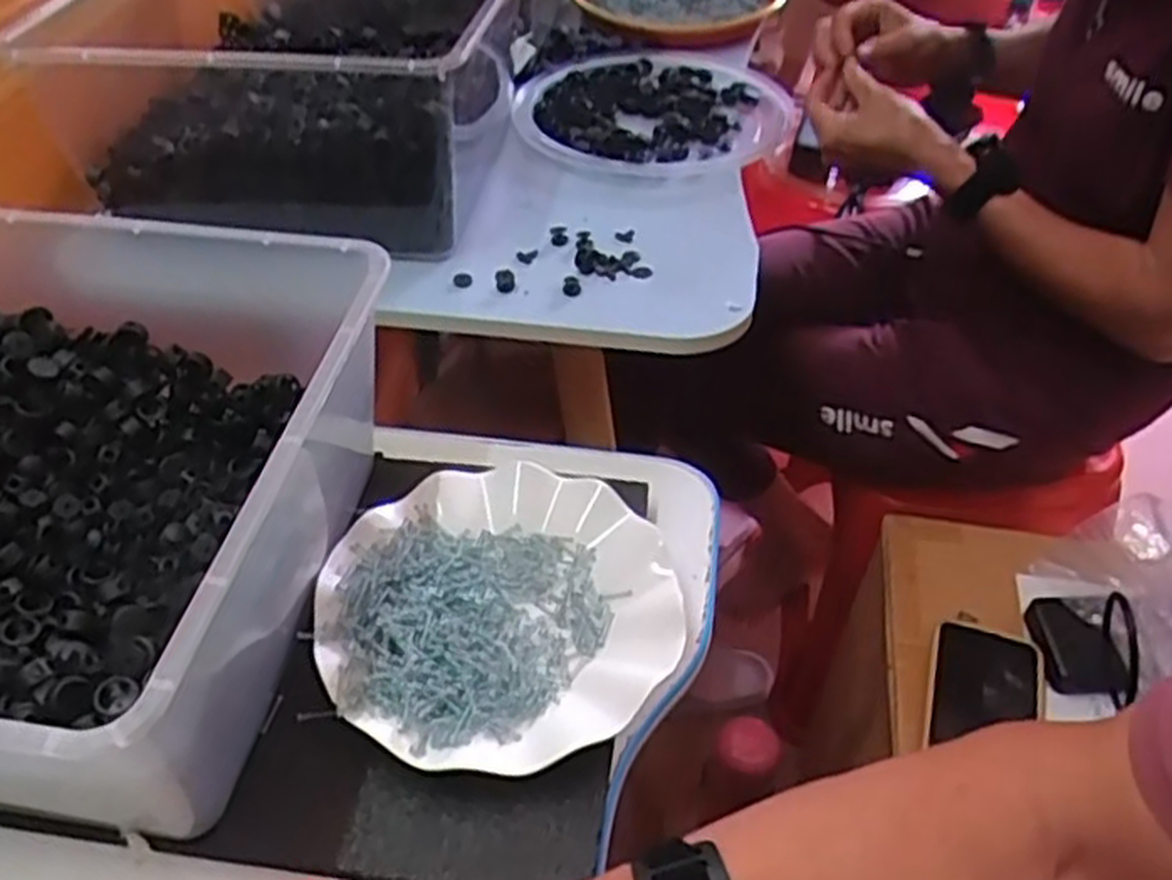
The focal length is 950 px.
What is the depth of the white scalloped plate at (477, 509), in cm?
49.7
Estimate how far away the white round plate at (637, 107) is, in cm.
85.4
